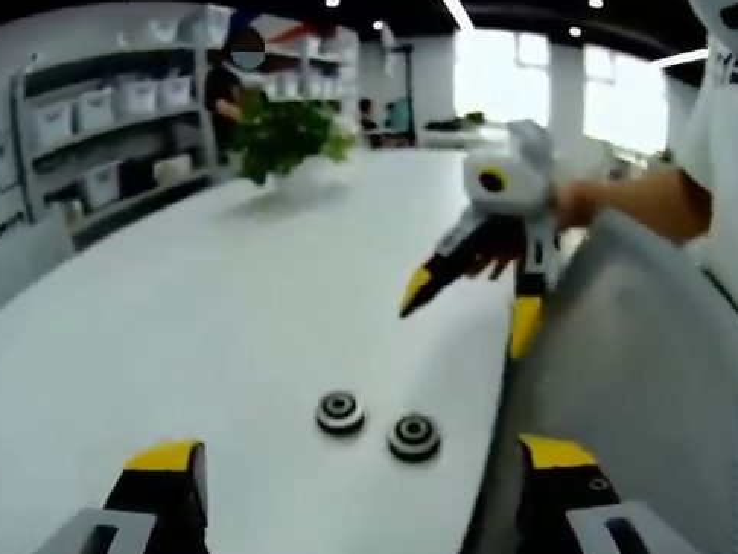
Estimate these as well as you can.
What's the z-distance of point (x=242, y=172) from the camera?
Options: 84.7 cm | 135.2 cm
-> 84.7 cm
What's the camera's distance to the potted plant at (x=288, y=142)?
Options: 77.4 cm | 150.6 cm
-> 77.4 cm
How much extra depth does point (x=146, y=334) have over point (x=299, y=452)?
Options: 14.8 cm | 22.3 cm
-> 14.8 cm
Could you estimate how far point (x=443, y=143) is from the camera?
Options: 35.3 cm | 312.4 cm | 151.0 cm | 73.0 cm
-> 312.4 cm
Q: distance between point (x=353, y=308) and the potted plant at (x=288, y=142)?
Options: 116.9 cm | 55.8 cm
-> 55.8 cm
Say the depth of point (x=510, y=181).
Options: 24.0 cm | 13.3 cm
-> 24.0 cm
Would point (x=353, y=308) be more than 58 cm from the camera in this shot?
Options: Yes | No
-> No
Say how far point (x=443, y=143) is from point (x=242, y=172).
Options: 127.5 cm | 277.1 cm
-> 277.1 cm
